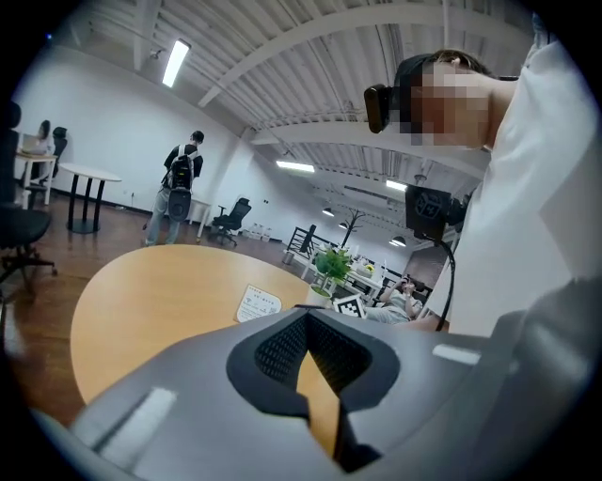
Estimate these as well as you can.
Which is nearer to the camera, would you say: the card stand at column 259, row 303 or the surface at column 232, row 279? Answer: The card stand at column 259, row 303.
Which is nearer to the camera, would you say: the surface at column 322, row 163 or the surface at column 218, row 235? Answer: The surface at column 218, row 235.
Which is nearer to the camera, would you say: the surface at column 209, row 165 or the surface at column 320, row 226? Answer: The surface at column 209, row 165.
